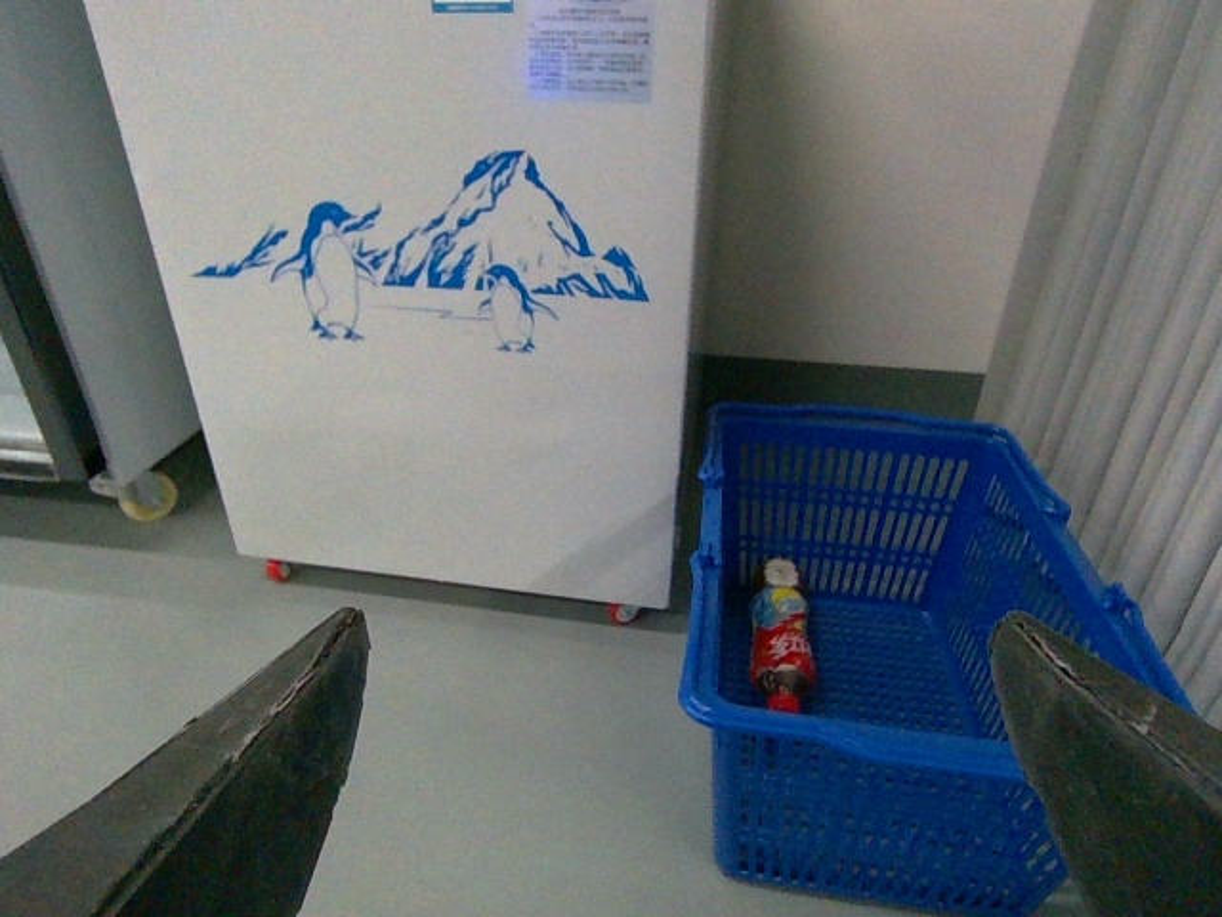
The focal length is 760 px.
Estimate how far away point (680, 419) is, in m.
0.721
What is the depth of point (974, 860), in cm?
56.7
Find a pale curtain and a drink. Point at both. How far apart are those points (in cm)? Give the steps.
Pale curtain: pixel (1146, 325), depth ≈ 68.2 cm
Drink: pixel (781, 637), depth ≈ 79.6 cm
Difference across the image ≈ 43.3 cm
Depth difference = 79.6 - 68.2 = 11.4 cm
Straight-line distance = √(difference across the image² + depth difference²) = √(43.3² + 11.4²) = 44.8 cm
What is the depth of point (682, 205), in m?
0.610
